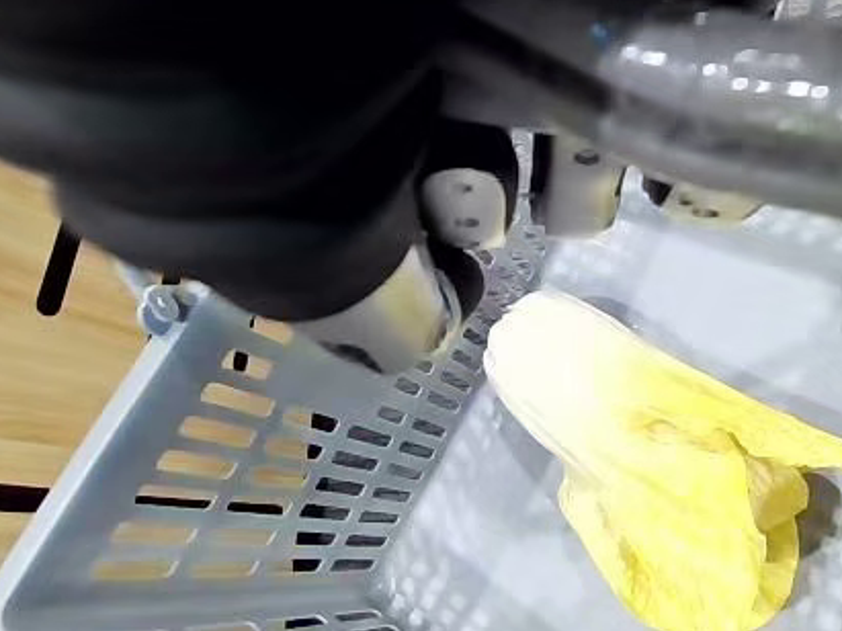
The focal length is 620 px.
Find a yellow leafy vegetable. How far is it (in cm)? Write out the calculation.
Location: (681, 488)
Edges: (601, 573), (702, 374)
Size in the image = sqrt((702 - 601)^2 + (573 - 374)^2) = 223 px
True size: about 9.9 cm
Distance from the camera = focal length * true size / size in the image = 620 * 9.9 / 223 = 27.5 cm
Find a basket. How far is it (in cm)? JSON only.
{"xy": [285, 535], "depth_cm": 28.4}
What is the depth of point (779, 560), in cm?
24.6
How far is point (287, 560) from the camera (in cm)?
28.8
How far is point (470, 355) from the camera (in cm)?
33.5
